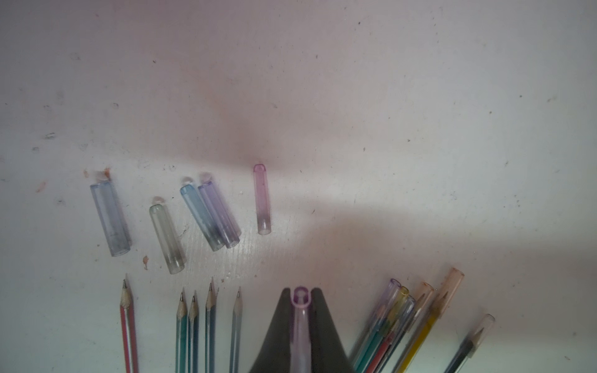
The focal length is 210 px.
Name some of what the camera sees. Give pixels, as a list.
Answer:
- pale purple protective cover (301, 326)

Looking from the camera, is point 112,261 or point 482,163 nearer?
point 112,261

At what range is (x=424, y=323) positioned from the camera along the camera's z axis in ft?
0.668

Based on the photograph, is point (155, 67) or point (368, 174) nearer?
point (155, 67)

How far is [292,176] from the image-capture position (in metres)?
0.153

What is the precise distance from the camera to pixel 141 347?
0.552ft

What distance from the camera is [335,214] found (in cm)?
16.5

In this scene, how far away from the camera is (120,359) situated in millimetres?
168

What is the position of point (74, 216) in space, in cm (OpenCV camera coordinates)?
(-14.9, 2.0, 13.8)

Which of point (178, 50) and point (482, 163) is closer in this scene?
point (178, 50)

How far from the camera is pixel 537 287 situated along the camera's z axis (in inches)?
8.57

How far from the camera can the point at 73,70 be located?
0.120 metres

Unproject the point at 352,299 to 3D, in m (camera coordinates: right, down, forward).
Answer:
(0.047, 0.097, 0.187)

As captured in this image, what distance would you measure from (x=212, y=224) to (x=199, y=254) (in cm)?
2.5

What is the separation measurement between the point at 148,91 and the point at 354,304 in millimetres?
219

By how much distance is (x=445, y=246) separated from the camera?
0.616ft

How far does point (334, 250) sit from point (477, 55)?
17.3cm

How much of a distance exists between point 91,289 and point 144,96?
5.36 inches
